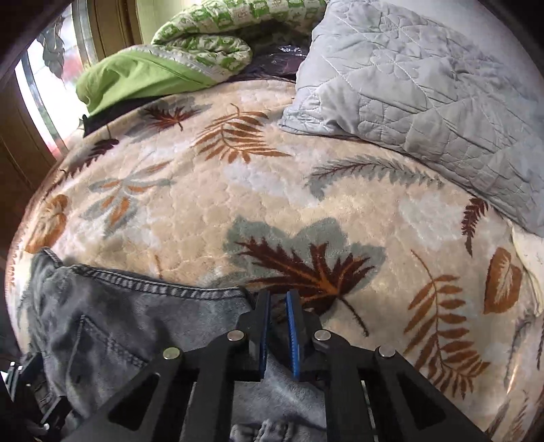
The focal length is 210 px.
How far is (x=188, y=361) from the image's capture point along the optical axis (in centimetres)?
6.5

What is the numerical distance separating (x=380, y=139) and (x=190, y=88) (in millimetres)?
356

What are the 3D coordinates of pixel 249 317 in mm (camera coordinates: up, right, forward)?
(-37, -13, 95)

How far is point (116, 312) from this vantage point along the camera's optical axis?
12.0 cm

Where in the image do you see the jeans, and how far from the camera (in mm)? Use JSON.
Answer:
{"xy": [136, 323], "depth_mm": 124}

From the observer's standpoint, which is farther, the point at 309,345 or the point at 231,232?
the point at 231,232

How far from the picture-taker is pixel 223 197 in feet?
0.693

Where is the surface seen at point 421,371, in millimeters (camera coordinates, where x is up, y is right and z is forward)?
(-117, 129, 124)

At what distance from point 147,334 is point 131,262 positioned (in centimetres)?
8.0

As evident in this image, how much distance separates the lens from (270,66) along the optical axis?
1.136ft

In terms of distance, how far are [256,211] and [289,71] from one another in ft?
1.266

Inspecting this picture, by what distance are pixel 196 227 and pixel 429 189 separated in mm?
296

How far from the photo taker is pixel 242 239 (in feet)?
0.617

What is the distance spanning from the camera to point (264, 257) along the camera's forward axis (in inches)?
7.10

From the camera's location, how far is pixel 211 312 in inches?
5.14

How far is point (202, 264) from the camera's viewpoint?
0.173 m

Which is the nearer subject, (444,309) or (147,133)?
(444,309)

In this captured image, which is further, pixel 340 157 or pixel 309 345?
pixel 340 157
